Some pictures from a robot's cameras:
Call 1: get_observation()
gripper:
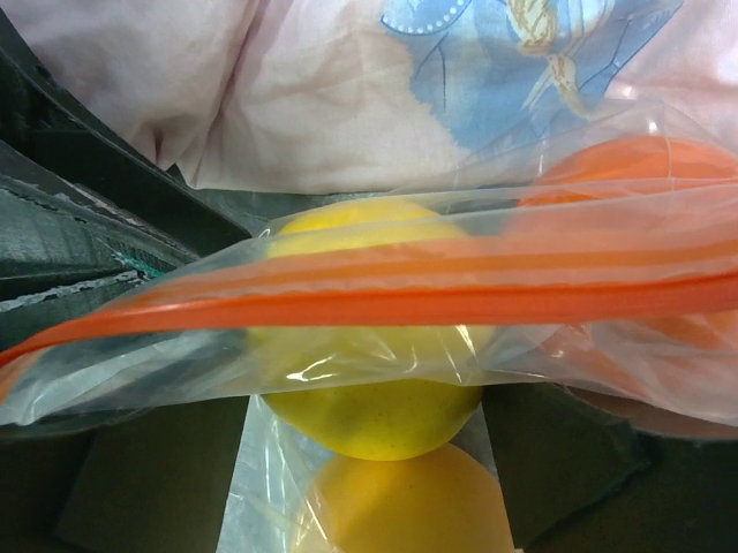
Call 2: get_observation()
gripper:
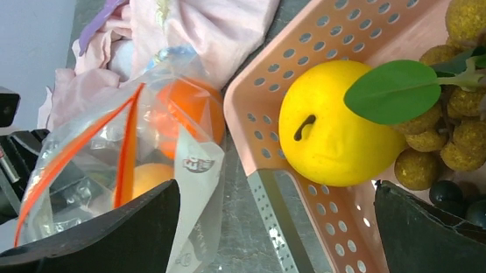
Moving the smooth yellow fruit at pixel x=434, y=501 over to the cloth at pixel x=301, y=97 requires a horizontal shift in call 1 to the left.
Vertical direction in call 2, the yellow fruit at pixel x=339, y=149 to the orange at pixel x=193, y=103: up.
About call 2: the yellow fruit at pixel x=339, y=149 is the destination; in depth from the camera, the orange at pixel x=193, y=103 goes closer
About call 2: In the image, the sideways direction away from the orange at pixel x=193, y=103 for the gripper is right.
